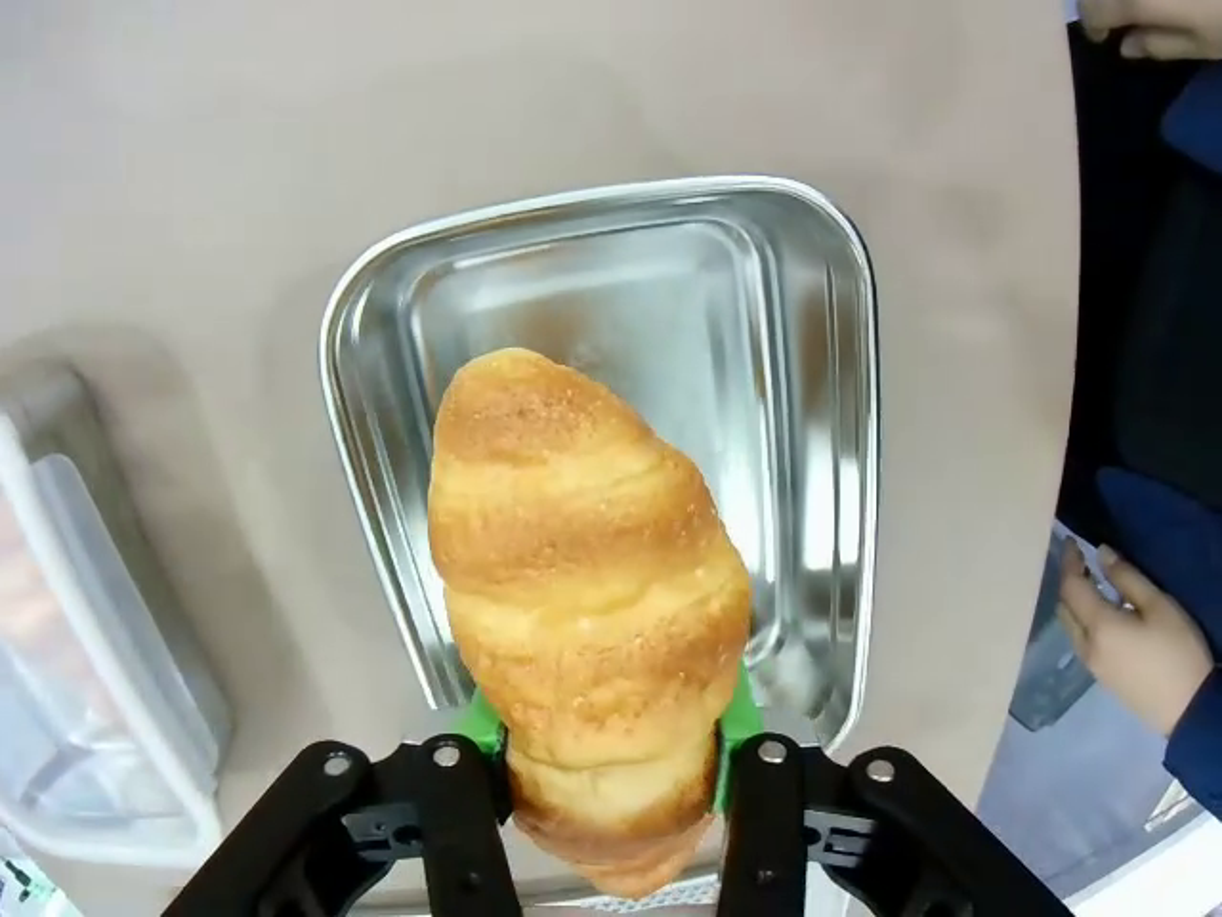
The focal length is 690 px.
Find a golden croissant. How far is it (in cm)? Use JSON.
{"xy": [583, 602], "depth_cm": 9.9}
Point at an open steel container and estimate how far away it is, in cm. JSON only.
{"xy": [802, 480], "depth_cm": 20.7}
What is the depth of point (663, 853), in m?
0.112
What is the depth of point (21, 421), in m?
0.140
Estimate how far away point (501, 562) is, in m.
0.099
